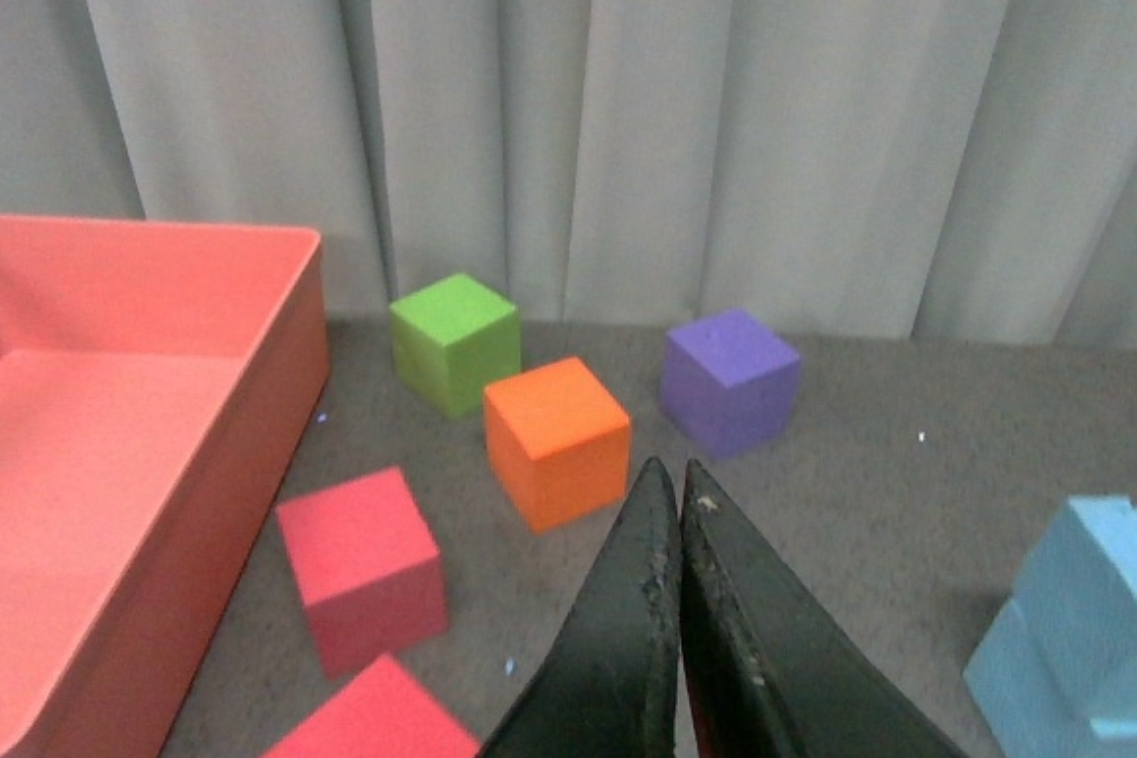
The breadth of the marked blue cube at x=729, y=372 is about 9.3 cm.
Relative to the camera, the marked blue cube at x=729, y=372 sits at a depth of 45.5 cm.
